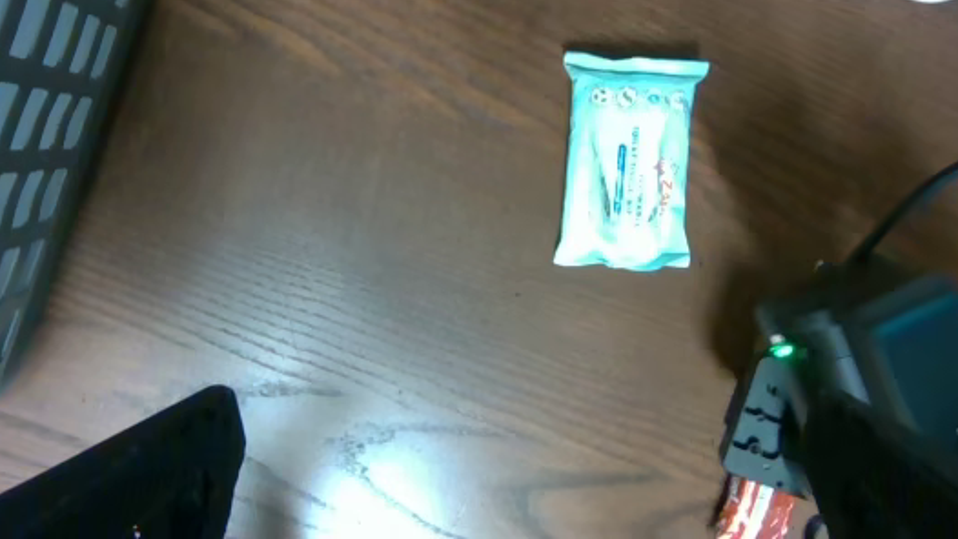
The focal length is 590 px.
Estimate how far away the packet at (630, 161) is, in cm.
36.1
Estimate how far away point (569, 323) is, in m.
0.386
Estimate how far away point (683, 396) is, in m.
0.404
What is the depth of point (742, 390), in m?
0.312
